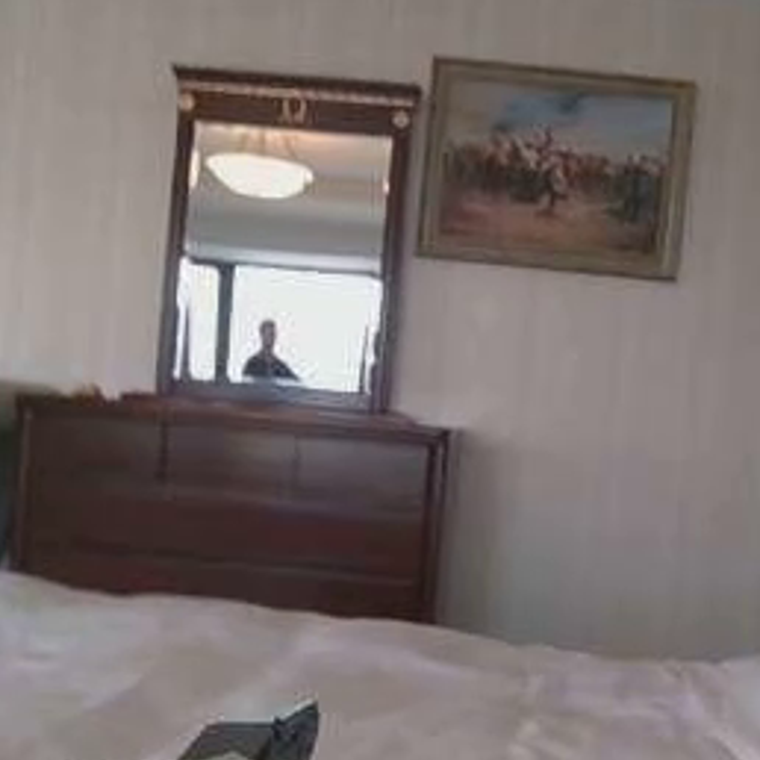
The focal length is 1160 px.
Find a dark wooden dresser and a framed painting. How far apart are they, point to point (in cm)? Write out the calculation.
Dark wooden dresser: at (296, 511), depth ≈ 309.3 cm
Framed painting: at (558, 166), depth ≈ 354.1 cm
Difference in the image plane ≈ 125.7 cm
Depth difference = 354.1 − 309.3 = 44.8 cm
Distance = √(difference in the image plane² + depth difference²) = √(125.7² + 44.8²) = 133.4 cm
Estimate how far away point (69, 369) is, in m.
3.554
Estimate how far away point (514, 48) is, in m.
3.536
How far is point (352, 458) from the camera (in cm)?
308.9
